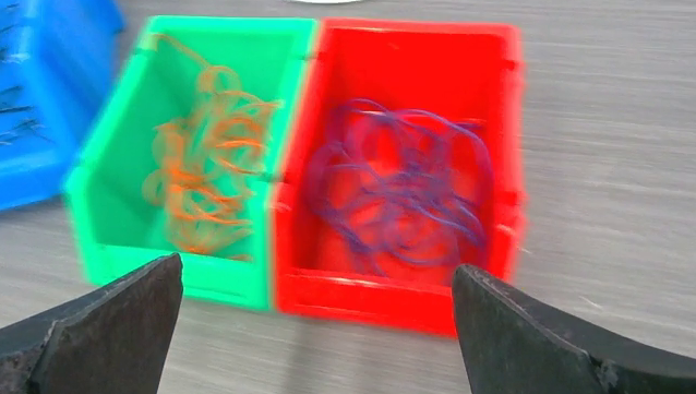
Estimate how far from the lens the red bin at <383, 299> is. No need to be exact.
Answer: roughly 25 cm
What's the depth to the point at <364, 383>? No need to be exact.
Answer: roughly 26 cm
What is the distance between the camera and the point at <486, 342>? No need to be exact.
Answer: roughly 12 cm
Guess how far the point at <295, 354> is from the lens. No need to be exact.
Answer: roughly 28 cm
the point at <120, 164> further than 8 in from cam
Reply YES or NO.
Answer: YES
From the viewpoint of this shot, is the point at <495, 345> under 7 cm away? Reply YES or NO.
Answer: NO
